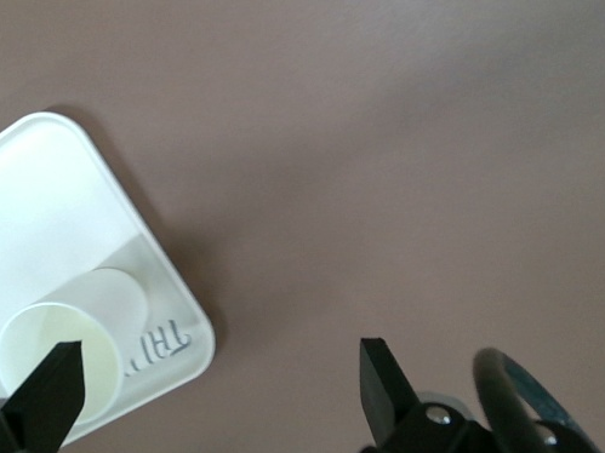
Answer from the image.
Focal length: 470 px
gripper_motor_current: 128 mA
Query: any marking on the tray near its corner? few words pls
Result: dark lettering, partly hidden
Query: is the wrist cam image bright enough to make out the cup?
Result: Yes, the lighting is bright enough to see the cup clearly.
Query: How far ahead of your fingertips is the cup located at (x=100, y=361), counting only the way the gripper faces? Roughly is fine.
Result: 89 millimeters.
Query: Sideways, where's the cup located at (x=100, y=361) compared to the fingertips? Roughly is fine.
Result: Left 73 millimeters.
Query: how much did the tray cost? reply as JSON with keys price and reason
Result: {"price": null, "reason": "can't tell the price from a photo"}
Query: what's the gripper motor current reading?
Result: The gripper motor current is 128 mA.
